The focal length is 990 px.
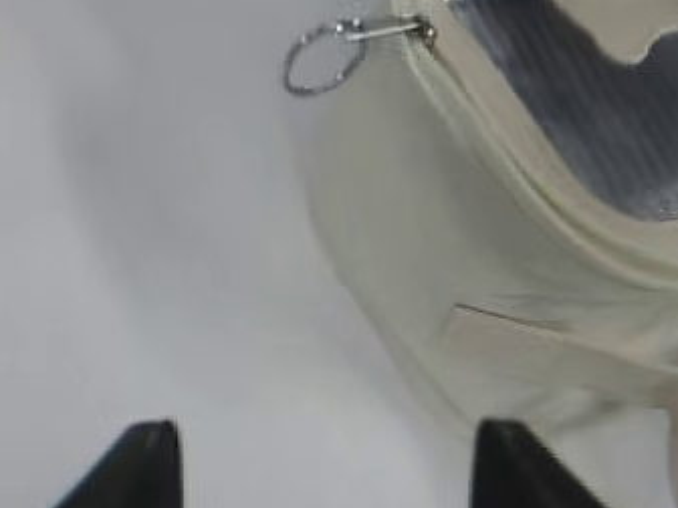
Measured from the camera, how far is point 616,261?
258mm

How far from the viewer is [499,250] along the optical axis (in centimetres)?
28.8

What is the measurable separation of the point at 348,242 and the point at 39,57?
0.175m

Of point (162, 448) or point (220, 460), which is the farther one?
point (220, 460)

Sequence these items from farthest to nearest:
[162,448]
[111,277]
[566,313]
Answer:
[111,277] > [566,313] > [162,448]

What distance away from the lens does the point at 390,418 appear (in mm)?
376

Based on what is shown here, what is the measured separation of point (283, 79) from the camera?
0.463m

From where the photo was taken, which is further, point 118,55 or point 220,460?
point 118,55

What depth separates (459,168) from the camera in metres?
0.285

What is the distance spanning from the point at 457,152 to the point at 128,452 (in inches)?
7.55

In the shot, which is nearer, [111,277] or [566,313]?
[566,313]

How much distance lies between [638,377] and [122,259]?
0.199m

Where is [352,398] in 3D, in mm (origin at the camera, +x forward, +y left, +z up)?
(379, -5, -55)

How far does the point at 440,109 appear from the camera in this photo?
11.05 inches

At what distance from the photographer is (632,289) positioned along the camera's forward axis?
0.885 feet

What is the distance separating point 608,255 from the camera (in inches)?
10.12

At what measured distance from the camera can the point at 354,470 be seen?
362 millimetres

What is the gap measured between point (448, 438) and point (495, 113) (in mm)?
152

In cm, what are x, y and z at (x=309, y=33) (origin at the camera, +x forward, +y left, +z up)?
(47.8, 1.4, 10.7)

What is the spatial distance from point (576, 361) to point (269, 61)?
0.223 metres

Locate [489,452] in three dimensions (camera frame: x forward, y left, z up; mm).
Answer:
(110, -16, -22)

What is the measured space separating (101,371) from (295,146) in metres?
0.138

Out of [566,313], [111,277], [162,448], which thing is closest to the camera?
[162,448]
